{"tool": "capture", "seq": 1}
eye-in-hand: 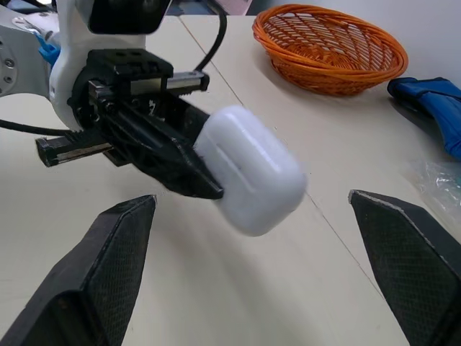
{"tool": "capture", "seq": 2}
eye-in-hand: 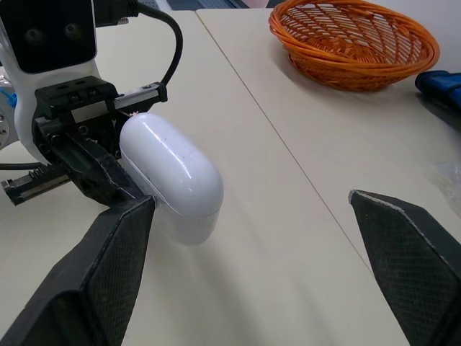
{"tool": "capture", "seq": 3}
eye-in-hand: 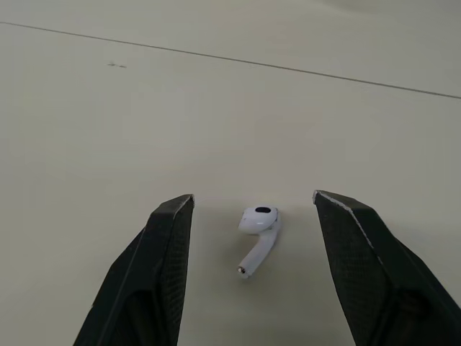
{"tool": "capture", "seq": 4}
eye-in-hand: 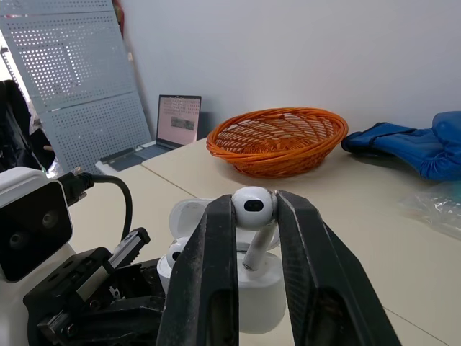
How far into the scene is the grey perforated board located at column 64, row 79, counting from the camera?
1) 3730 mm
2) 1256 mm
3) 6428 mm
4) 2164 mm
2
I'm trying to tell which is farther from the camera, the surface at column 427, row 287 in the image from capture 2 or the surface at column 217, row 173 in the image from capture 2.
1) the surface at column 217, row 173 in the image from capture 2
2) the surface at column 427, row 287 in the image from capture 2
1
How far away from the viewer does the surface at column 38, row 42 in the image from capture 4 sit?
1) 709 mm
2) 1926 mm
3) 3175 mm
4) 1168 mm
4
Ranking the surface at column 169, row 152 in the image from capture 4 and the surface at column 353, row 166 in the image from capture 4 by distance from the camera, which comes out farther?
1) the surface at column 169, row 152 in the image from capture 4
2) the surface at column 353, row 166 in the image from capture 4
1
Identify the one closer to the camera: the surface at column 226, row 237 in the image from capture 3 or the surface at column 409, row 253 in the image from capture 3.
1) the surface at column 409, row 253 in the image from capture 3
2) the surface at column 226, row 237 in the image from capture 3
1
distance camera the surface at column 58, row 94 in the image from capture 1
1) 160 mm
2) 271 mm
1
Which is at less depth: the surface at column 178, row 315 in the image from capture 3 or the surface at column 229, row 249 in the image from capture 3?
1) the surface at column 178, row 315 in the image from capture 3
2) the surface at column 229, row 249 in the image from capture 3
1
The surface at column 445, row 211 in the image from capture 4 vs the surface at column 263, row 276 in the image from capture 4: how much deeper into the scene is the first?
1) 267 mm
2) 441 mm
1
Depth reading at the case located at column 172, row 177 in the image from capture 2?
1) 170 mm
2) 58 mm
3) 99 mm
3
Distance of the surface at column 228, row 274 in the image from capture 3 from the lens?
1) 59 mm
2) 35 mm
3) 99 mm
3
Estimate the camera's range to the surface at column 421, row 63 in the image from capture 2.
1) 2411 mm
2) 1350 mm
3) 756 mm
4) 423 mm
4
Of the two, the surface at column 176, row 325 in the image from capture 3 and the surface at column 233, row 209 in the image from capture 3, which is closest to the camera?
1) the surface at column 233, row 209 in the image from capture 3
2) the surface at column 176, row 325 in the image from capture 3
2
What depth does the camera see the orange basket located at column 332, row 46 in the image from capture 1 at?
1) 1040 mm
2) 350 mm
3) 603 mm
3
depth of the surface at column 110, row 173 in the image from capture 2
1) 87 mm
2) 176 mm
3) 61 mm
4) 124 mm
4
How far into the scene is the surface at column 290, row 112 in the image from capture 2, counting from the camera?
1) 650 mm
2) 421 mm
2
